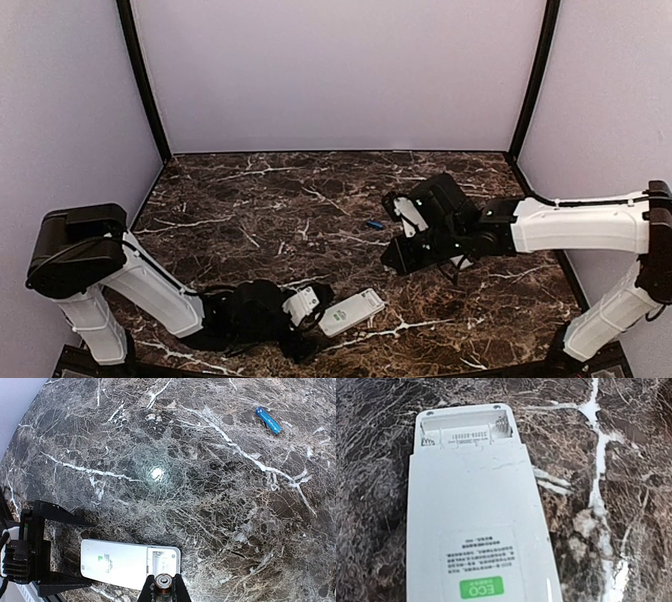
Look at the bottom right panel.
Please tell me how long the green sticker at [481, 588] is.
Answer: 1.4 centimetres
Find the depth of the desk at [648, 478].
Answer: 13.7 centimetres
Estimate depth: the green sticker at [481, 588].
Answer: 9.4 centimetres
